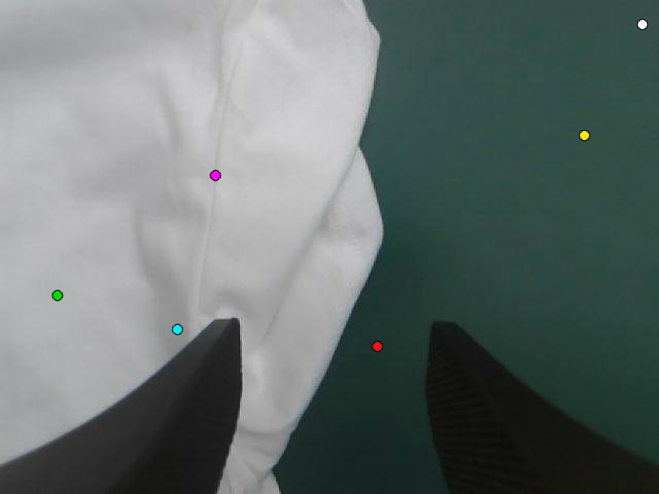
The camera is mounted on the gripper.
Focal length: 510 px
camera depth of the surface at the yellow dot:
21.8 centimeters
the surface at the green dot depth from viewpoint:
22.4 centimeters
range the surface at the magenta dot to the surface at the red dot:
10.3 centimeters
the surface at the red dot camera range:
22.7 centimeters
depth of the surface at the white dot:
21.4 centimeters
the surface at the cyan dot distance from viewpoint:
21.3 centimeters
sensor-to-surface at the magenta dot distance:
20.3 centimeters
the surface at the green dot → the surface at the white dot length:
27.4 centimeters
